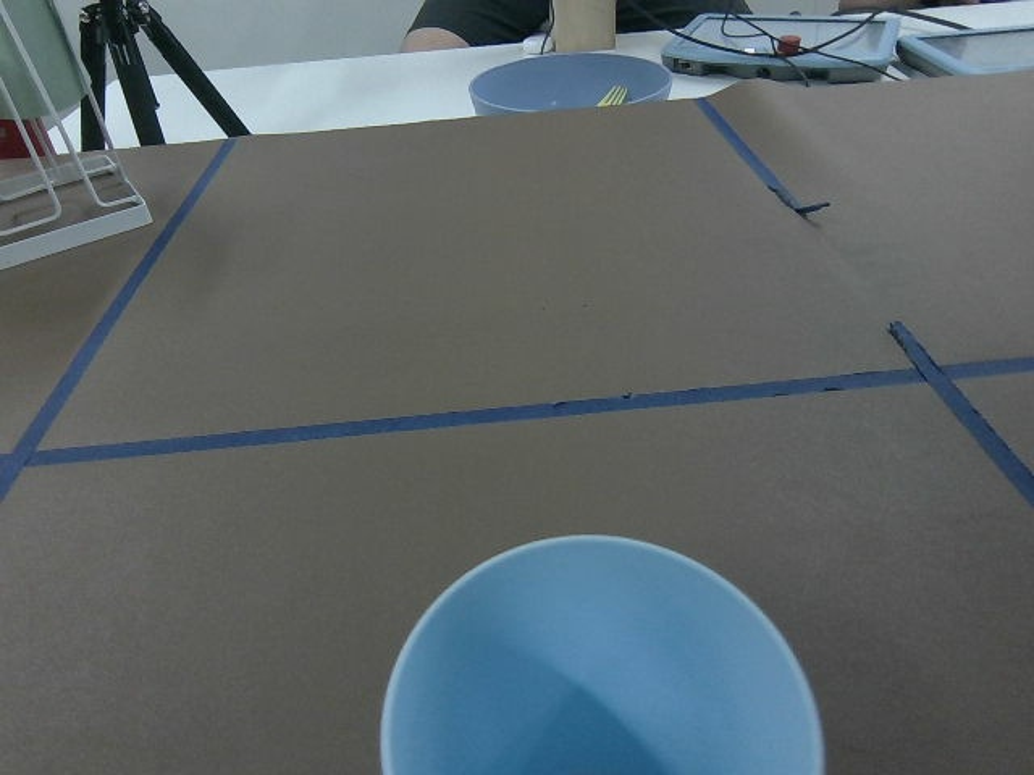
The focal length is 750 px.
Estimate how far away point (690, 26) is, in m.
1.11
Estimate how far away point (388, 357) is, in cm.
36.9
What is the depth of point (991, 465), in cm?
28.5
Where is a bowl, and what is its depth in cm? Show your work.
Pixel: (554, 81)
Endpoints: (469, 88), (668, 72)
Apparent span = √((668 - 469)² + (88 - 72)²) = 200 px
Actual span ≈ 19.6 cm
Distance from the camera = focal length × actual span / apparent span = 750 × 19.6 / 200 = 73.5 cm
